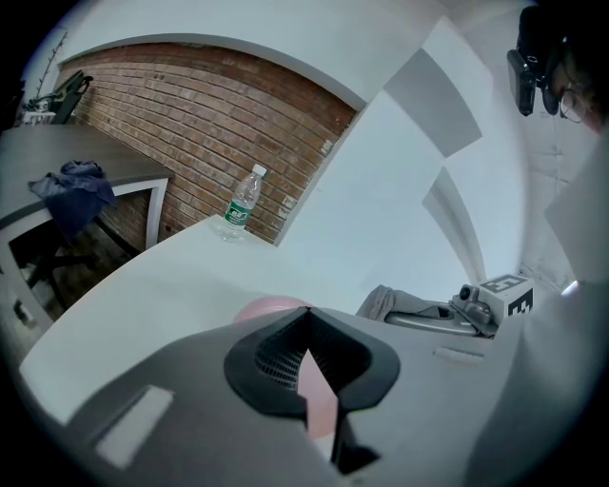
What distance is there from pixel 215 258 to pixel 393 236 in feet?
2.08

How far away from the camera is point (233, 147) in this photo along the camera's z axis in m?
0.53

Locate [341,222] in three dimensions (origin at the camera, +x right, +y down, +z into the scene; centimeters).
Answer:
(12.1, -6.8, 51.3)

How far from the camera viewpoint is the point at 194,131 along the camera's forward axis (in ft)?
1.52

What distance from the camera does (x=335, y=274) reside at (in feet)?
1.95

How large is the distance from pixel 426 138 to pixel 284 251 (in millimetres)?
732

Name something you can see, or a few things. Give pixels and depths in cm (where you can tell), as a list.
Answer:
- plate (272, 308)
- water bottle (243, 201)
- cloth (385, 302): 13.6 cm

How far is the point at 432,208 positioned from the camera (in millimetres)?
734

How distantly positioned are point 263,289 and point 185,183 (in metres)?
0.68

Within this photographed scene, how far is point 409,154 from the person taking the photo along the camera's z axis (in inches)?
16.84

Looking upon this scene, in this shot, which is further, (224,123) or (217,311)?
(224,123)

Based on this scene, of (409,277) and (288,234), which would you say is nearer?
(288,234)

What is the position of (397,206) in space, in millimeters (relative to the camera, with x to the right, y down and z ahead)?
(352, -133, 507)

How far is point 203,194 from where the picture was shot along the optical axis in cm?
59.0

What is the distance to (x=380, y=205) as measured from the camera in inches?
19.69

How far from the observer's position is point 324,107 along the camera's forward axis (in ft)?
1.62

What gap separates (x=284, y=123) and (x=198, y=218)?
62.0 centimetres

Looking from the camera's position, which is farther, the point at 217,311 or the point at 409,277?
the point at 409,277
